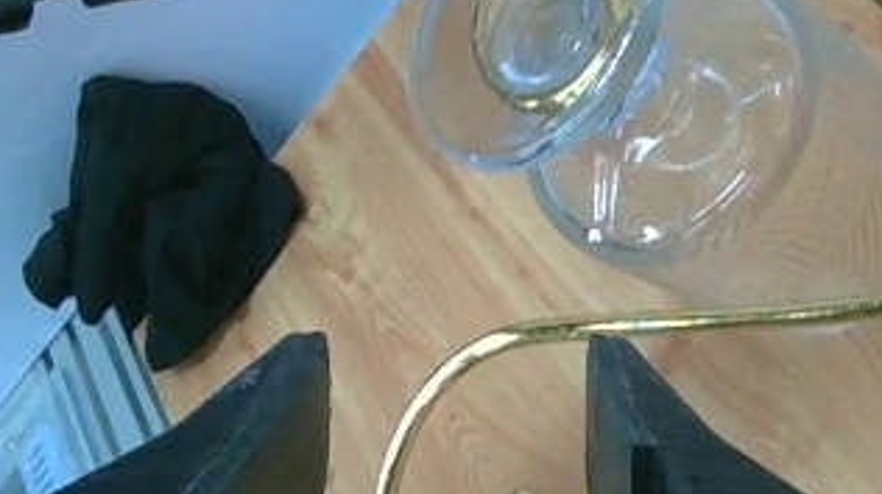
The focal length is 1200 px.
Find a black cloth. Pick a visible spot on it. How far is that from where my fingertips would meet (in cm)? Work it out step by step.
Where the fingertips would meet: pixel (454, 358), depth: about 14.9 cm
Black cloth: pixel (171, 227), depth: about 74.7 cm
Ahead = object depth - fingertip depth = 74.7 - 14.9 = 59.8 cm
Right of the fingertips: about -20.0 cm
Down from the fingertips: about -0.2 cm
Total distance = sqrt(ahead^2 + right^2 + down^2) = sqrt(59.8^2 + (-20.0)^2 + (-0.2)^2) = 63.1 cm
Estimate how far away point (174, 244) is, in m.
0.74
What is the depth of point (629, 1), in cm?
19.9
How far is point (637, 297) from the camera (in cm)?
58.2
